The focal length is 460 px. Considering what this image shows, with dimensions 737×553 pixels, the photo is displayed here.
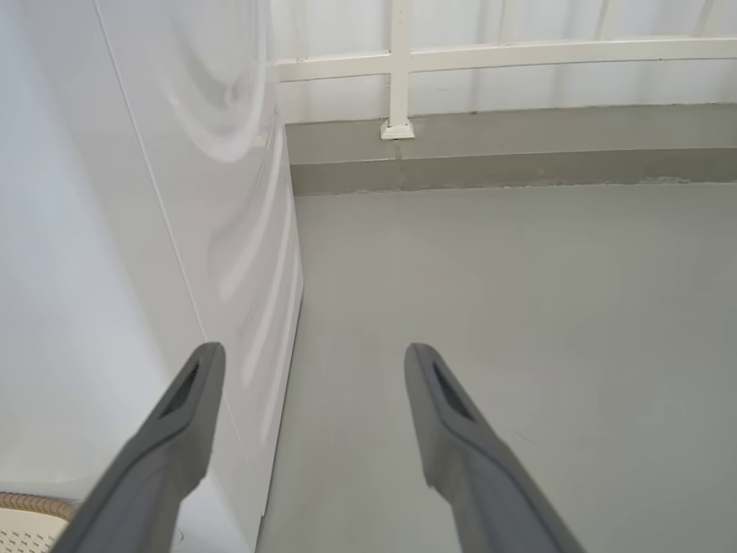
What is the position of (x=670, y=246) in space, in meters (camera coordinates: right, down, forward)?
(0.532, -0.050, 0.889)

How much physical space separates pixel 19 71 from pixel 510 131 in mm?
1136

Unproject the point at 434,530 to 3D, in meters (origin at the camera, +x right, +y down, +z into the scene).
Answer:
(0.069, 0.263, 0.460)

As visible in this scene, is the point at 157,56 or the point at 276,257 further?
the point at 276,257

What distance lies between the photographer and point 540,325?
0.718m

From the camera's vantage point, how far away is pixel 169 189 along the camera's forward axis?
0.240 m

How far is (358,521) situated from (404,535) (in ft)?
0.162

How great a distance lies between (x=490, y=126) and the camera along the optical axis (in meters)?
1.192

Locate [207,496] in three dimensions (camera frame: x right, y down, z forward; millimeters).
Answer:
(-122, 168, 319)

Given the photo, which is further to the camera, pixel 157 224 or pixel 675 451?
pixel 675 451

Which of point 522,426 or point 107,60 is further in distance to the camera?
point 522,426

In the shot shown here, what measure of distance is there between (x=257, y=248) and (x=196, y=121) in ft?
0.569

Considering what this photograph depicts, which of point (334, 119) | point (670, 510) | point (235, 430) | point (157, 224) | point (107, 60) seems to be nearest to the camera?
point (107, 60)

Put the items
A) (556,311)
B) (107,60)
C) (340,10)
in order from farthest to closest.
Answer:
(340,10)
(556,311)
(107,60)

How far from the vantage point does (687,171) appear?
1065mm

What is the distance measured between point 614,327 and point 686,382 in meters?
0.116

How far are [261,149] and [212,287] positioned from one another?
8.92 inches

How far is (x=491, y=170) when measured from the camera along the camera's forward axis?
3.479 ft

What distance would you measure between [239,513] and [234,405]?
0.328ft

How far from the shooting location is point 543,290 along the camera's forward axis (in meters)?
0.786

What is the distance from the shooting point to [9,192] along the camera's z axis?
0.168 meters

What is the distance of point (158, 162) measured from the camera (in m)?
0.230

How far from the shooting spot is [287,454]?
522 mm
